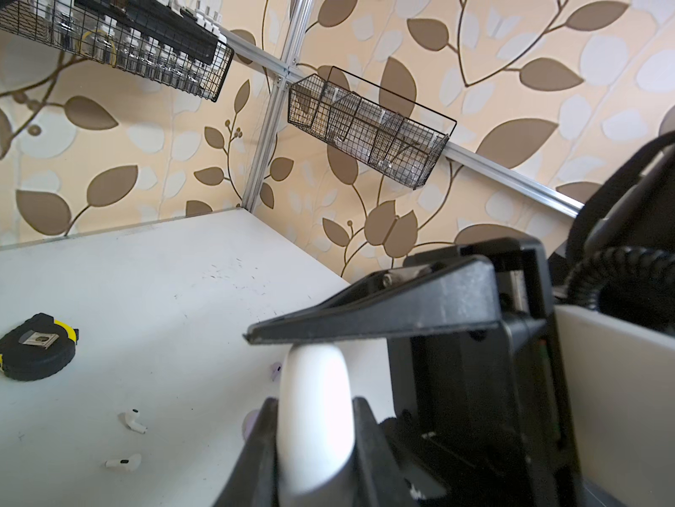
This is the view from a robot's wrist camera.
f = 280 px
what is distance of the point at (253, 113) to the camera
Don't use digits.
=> eighty-one centimetres
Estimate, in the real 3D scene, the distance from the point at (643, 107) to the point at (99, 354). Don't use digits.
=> ninety-nine centimetres
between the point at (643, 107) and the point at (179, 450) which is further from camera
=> the point at (643, 107)
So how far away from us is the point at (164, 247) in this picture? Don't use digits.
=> sixty centimetres
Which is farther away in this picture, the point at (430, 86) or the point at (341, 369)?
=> the point at (430, 86)
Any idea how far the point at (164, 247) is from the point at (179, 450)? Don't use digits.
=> forty-one centimetres
